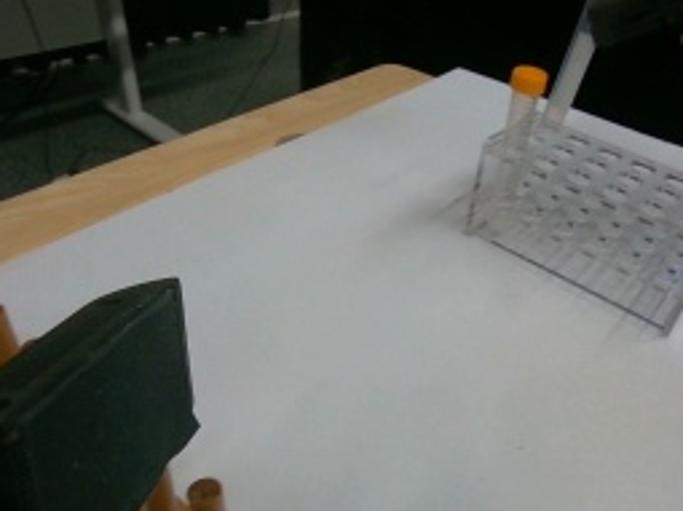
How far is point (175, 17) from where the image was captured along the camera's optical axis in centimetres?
238.5

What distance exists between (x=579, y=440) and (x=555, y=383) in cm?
3.6

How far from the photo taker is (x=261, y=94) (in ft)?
6.978

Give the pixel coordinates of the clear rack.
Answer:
(609, 212)

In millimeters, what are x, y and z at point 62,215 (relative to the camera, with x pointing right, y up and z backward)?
(-199, 28, -448)

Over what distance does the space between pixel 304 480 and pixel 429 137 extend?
36.2 centimetres

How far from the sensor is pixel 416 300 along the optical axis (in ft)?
1.173

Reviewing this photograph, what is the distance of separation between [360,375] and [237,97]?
1915 mm

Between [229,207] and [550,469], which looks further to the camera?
[229,207]

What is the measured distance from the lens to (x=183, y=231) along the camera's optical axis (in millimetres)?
405

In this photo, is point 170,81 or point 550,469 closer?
point 550,469

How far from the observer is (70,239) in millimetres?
395

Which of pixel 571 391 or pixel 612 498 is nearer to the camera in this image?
pixel 612 498

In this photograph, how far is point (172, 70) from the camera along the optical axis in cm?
225.5

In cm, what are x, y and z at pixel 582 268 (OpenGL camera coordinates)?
(16.0, -0.9, -36.9)

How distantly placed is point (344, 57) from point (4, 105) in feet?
3.568

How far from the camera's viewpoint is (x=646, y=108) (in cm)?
97.5

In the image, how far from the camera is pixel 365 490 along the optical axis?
255mm
